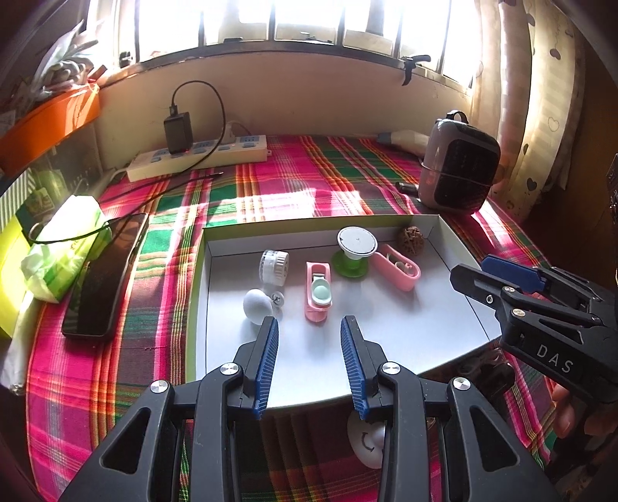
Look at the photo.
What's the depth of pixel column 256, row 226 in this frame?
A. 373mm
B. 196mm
B
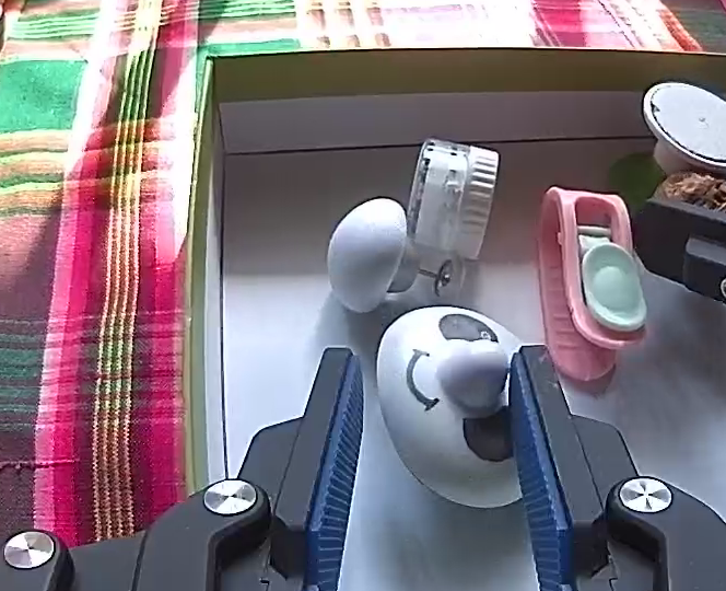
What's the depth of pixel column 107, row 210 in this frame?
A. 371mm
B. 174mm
B
